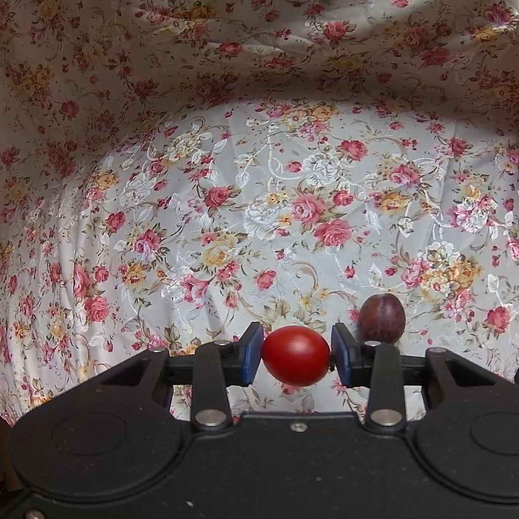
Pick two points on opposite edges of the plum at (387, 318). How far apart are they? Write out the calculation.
Real size ≈ 3.2 cm
Endpoints: (358, 315), (405, 320)
Apparent size = √((405 − 358)² + (320 − 315)²) = 47 px
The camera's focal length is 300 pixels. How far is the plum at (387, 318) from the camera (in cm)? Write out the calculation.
Distance from the camera = focal length × real size ÷ apparent size = 300 × 3.2 ÷ 47 = 20.4 cm
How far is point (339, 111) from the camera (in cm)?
27.5
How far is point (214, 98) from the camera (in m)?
0.296
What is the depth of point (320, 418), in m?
0.060
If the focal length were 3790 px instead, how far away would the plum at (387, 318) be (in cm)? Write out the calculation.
Distance from the camera = focal length × real size ÷ apparent size = 3790 × 3.2 ÷ 47 = 258.0 cm
